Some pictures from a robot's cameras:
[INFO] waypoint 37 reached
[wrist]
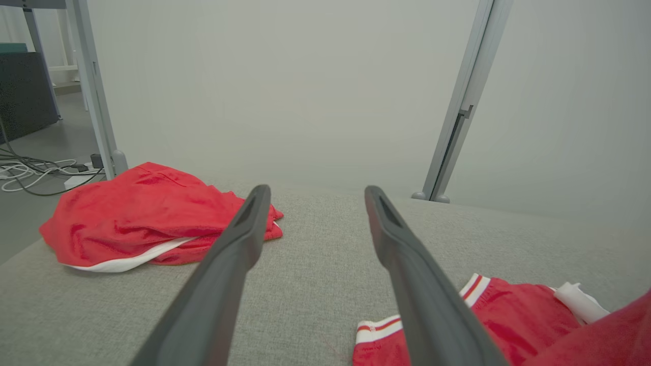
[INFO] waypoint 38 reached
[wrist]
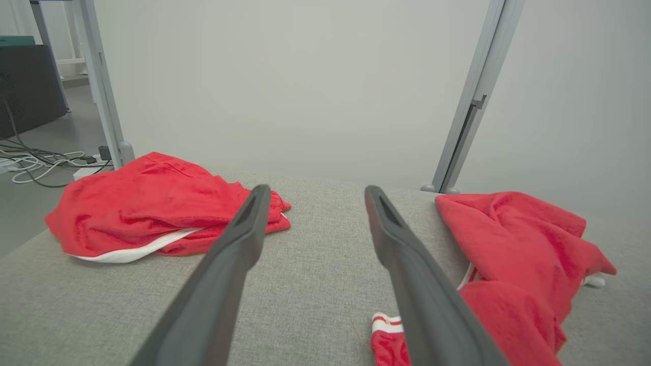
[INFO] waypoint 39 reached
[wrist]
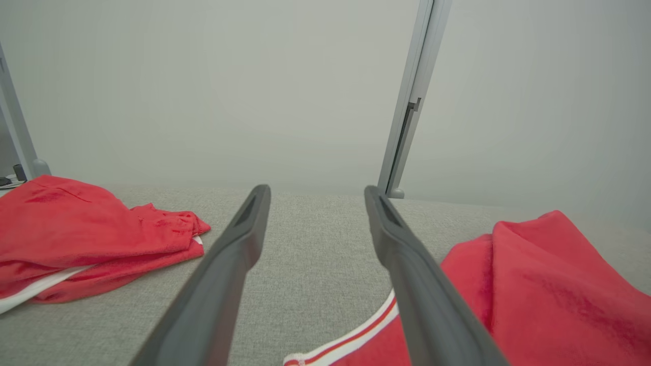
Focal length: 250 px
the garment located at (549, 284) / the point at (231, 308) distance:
27.8 cm
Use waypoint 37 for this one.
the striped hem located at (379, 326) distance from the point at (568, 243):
34.8 cm
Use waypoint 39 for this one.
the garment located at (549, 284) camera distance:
21.4 cm
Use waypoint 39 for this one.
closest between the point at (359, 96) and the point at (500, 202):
the point at (359, 96)
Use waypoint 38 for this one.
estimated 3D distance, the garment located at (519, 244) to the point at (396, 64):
49.4 cm
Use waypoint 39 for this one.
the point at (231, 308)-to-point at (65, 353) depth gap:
9.7 cm
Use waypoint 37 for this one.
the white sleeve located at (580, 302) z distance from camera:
21.3 cm
